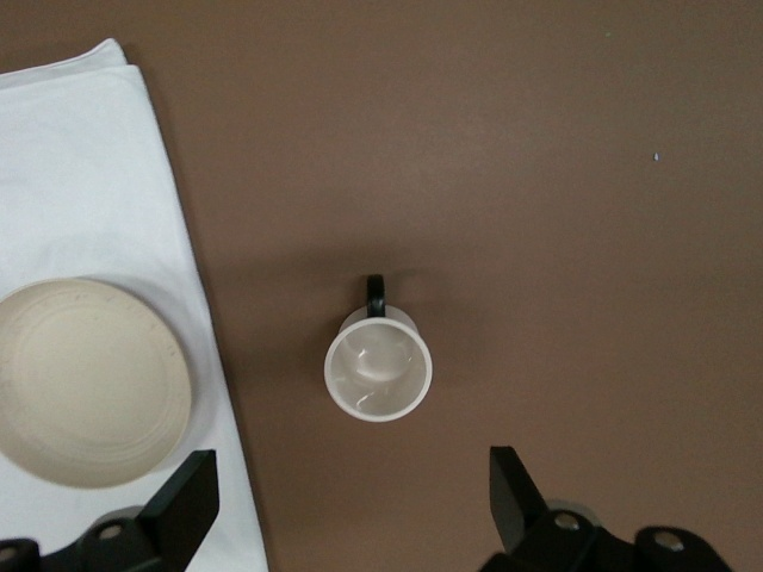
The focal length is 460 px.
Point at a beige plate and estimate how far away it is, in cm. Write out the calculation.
Pixel: (97, 384)
Endpoints: (95, 281), (95, 486)
Size in the image = 486 − 281 = 205 px
Physical size ≈ 22.0 cm
Depth = focal length × physical size ÷ size in the image = 460 × 22.0 ÷ 205 = 49.4 cm
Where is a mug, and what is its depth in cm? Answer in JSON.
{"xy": [377, 368], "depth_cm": 49.4}
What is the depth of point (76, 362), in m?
0.48
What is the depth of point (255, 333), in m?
0.49
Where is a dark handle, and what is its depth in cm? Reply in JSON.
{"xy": [374, 304], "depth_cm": 42.6}
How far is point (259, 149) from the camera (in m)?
0.46
